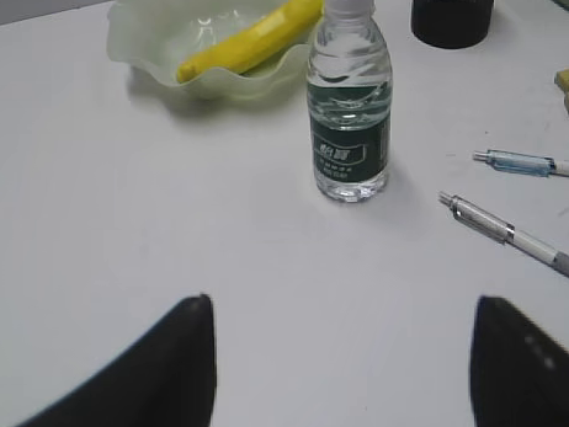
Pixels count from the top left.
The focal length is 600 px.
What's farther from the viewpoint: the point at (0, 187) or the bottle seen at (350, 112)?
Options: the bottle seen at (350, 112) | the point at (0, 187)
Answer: the point at (0, 187)
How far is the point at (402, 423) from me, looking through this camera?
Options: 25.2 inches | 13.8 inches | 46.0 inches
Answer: 13.8 inches
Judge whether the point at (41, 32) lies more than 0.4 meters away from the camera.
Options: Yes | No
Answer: Yes
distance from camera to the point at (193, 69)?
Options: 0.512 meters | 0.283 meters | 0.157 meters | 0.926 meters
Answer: 0.512 meters
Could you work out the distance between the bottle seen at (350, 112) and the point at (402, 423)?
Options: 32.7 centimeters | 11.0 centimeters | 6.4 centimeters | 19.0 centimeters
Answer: 19.0 centimeters
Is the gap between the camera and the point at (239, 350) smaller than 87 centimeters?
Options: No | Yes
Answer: Yes
